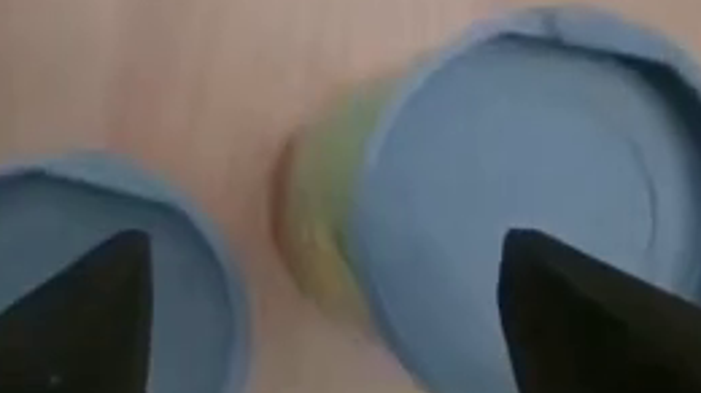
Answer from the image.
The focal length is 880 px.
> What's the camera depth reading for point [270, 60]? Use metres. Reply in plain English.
Close to 0.210 m.
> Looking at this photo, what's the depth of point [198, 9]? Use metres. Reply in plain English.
Close to 0.205 m.
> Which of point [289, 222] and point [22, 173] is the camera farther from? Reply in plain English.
Point [289, 222] is the farther one.
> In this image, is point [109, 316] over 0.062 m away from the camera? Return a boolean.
True
